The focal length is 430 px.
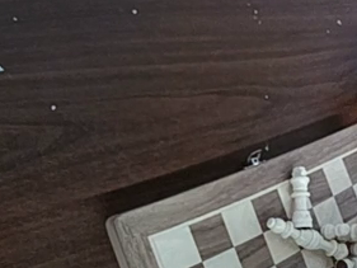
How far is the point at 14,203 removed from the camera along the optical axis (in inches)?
11.63

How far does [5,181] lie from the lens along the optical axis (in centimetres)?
29.7

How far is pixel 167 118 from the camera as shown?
0.367 m

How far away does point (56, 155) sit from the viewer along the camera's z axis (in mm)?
318

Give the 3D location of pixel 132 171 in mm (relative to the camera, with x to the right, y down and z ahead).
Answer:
(-36, 30, 341)

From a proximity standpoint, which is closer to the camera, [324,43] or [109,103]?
[109,103]

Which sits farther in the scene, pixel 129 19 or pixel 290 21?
pixel 290 21

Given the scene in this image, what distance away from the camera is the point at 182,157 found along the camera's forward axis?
0.363 metres

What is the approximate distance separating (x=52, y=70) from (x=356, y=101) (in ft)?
1.133

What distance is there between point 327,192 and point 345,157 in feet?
0.163

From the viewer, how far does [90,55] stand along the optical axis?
1.160 feet

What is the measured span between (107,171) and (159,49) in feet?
0.406

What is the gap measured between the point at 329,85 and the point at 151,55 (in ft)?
0.710

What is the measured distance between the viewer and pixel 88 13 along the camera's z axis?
36.3 cm

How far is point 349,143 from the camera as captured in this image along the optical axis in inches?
16.51

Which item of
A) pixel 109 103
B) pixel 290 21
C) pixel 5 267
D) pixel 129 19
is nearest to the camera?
pixel 5 267

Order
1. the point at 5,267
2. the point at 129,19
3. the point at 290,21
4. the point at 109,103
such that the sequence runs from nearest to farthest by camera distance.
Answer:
the point at 5,267, the point at 109,103, the point at 129,19, the point at 290,21

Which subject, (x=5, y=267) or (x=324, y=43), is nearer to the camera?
(x=5, y=267)

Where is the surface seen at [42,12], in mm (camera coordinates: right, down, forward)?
(-117, -103, 344)

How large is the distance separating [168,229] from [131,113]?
0.333ft

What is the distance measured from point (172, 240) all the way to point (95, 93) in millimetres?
133

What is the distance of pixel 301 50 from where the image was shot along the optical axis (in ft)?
1.520

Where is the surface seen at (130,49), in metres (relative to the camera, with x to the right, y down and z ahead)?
(-0.043, -0.075, 0.371)
